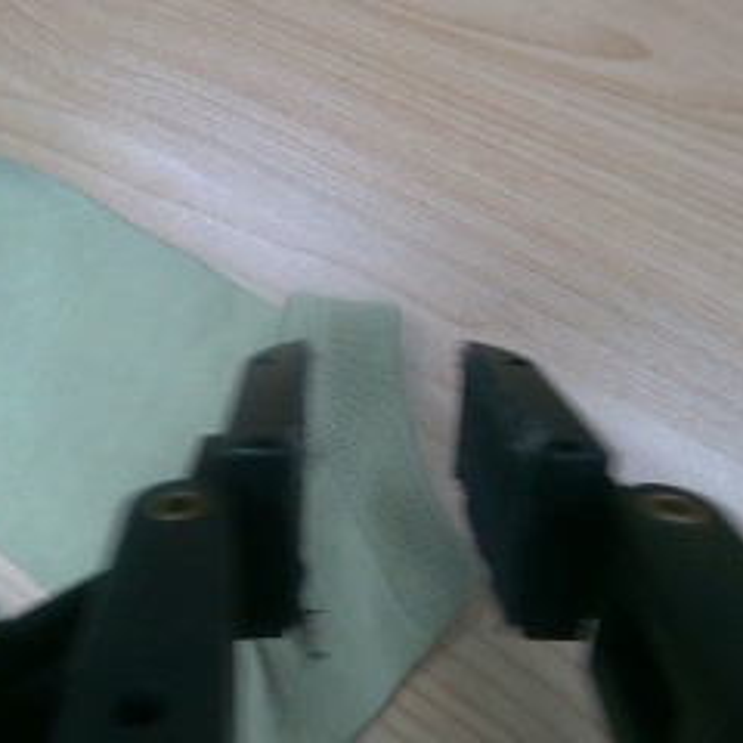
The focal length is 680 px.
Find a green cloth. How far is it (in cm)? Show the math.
Position in the image: (17, 348)
Endpoints: (3, 550), (211, 273)
Apparent size = √((211 − 3)² + (550 − 273)²) = 346 px
Actual size ≈ 7.8 cm
Depth = focal length × actual size ÷ apparent size = 680 × 7.8 ÷ 346 = 15.3 cm
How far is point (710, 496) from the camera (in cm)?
14.6
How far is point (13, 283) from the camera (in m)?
0.17
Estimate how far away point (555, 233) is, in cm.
16.7
